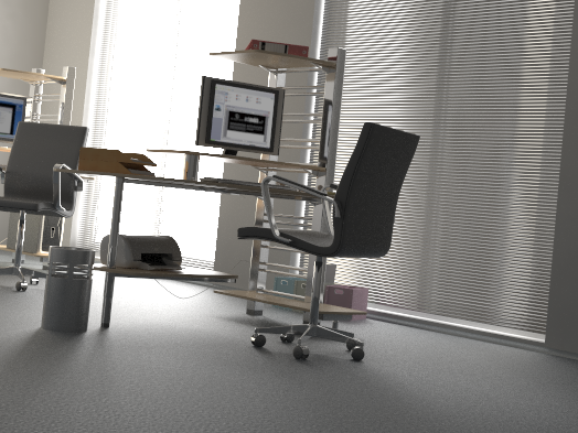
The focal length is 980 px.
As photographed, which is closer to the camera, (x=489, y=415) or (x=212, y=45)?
(x=489, y=415)

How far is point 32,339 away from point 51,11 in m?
5.91

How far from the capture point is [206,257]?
24.7 ft

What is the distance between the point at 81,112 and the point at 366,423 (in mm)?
6289

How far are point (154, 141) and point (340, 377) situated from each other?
4.75 metres

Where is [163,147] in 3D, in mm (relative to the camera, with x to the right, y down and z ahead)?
(-1028, -572, 7992)

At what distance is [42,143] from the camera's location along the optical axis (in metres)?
6.30

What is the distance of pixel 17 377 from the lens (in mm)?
3255

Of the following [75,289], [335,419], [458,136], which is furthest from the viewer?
[458,136]

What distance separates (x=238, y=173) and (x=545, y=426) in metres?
4.21

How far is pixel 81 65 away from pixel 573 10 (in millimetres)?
4878

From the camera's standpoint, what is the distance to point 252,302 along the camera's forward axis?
18.9ft

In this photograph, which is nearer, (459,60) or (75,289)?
(75,289)

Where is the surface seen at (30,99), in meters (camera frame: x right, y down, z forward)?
(-1.99, -0.90, 7.46)

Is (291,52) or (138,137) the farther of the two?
(138,137)

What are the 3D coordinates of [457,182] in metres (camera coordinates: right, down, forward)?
(1.01, -0.21, 5.92)

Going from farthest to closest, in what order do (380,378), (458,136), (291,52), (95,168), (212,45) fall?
(212,45) → (458,136) → (291,52) → (95,168) → (380,378)

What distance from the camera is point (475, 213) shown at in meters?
5.81

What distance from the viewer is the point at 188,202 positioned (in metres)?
7.91

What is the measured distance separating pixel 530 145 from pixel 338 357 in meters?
1.93

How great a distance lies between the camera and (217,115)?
5.24 meters

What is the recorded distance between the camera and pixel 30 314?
15.8 feet

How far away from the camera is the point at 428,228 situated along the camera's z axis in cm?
605
